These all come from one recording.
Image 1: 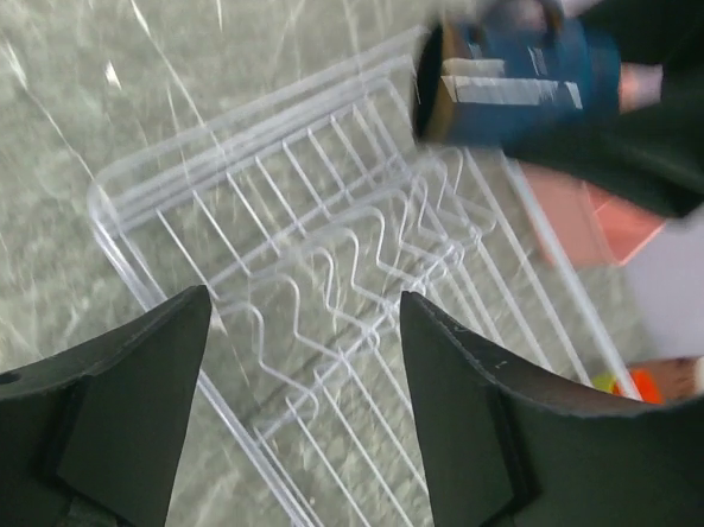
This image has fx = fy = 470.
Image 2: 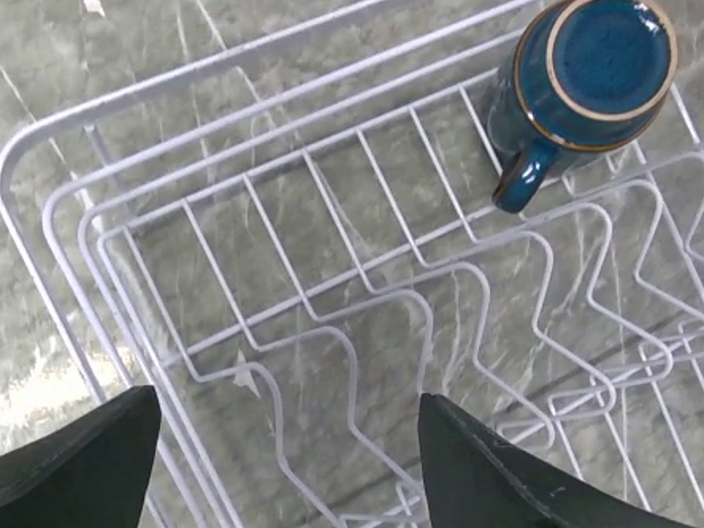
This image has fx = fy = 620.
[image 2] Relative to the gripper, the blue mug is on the right.
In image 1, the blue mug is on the right.
